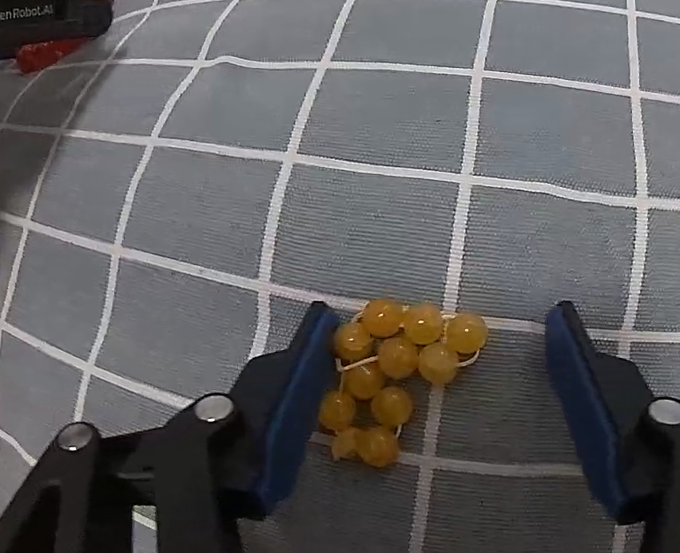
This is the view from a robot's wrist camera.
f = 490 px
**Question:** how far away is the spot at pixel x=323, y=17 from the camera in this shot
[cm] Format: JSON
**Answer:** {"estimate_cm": 15.7}

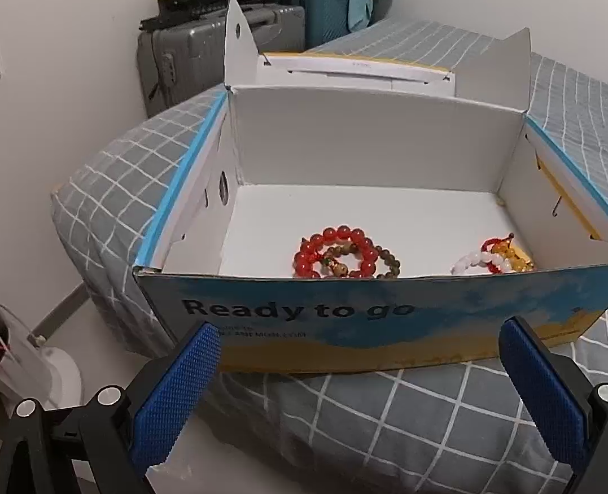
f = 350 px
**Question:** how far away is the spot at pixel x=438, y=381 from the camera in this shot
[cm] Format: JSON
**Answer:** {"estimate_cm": 23.6}

